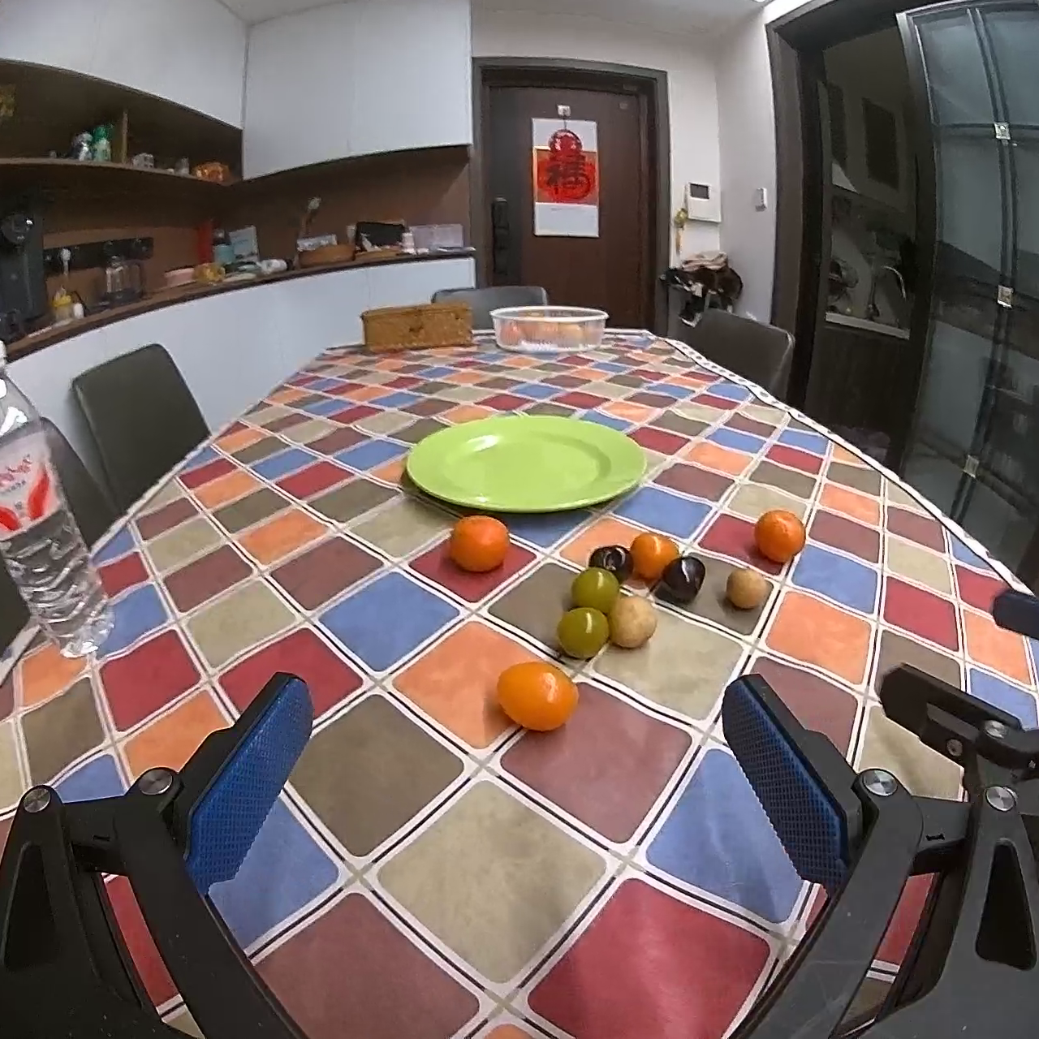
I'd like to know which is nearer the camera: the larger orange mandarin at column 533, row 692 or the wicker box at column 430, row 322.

the larger orange mandarin

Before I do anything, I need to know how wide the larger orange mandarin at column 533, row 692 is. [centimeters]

3.7cm

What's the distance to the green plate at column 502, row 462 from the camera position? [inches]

19.0in

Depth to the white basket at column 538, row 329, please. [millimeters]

977mm

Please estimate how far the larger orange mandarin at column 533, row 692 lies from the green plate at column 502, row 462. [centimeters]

30.3cm

